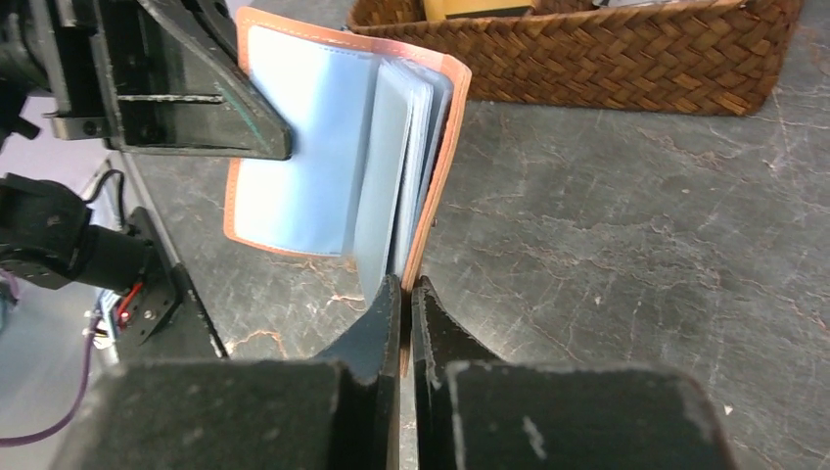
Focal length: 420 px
**Which way should the wrist camera pan, right or left, to bring the basket near column 687, row 56 to the middle of the image?
[A] left [B] right**
B

**Could the gripper sweep through the whole left half of the photo and hit the part of the basket near column 687, row 56?
[A] yes [B] no**
B

